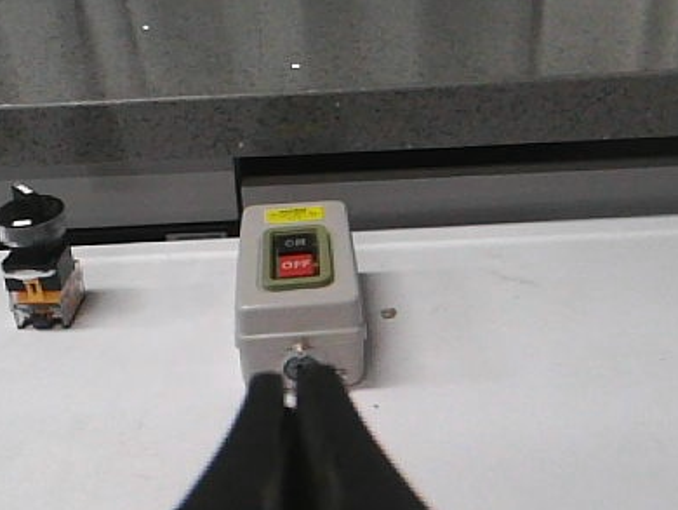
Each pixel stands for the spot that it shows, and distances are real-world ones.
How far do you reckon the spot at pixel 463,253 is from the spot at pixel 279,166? 125mm
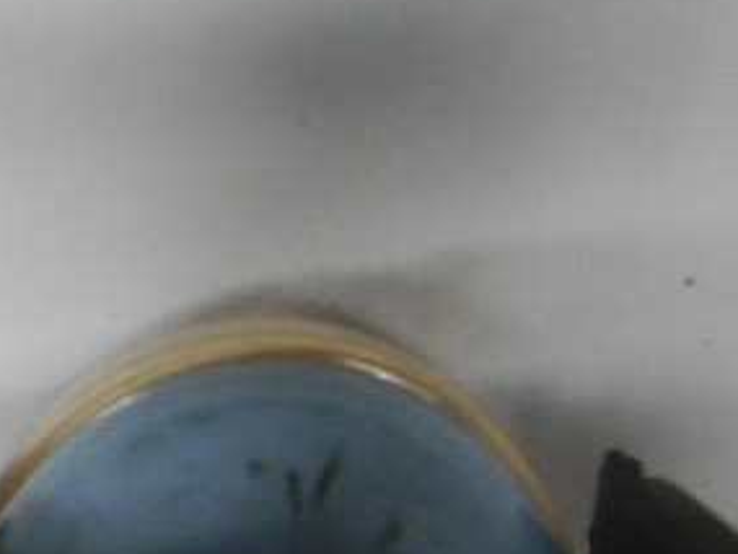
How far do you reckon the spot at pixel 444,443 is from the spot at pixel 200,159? 65mm
